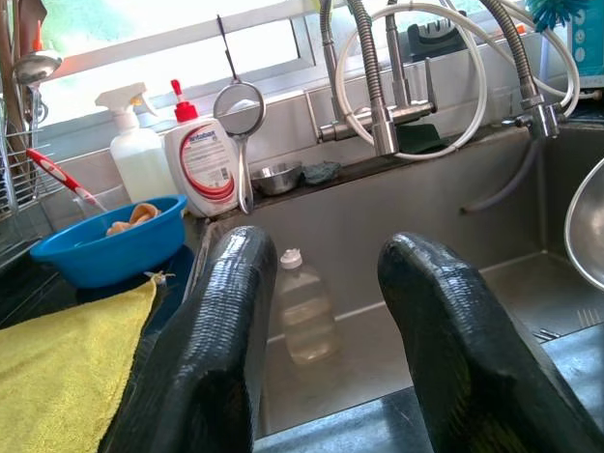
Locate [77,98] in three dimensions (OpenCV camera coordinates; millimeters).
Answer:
(-368, -211, 629)

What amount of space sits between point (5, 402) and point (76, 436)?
0.08 metres

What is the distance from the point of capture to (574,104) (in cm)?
46.8

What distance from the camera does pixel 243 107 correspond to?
1.853 ft

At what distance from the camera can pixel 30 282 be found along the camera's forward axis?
1.533 ft

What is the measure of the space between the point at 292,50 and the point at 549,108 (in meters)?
0.40

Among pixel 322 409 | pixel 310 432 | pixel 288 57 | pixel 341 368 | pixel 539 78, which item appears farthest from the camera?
pixel 288 57

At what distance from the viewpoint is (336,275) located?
0.59m

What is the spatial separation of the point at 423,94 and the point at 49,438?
22.77 inches

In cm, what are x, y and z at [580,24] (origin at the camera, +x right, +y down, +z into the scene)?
(40.1, -29.1, 54.6)

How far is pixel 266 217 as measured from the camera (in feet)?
1.81

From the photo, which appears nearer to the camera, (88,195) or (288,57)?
(88,195)

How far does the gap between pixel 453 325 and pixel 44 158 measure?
549mm

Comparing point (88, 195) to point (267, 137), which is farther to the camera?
point (267, 137)

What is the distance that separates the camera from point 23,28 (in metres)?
0.48

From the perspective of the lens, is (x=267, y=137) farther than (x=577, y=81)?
Yes

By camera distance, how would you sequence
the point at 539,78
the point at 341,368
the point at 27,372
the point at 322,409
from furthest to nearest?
1. the point at 539,78
2. the point at 341,368
3. the point at 322,409
4. the point at 27,372

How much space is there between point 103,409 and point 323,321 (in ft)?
1.17

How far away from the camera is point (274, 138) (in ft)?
1.96

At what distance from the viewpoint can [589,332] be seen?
167 mm

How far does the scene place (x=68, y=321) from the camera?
331 mm

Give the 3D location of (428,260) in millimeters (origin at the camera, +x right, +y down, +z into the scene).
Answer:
(26, 7, 78)

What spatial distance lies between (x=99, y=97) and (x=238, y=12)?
22.8cm
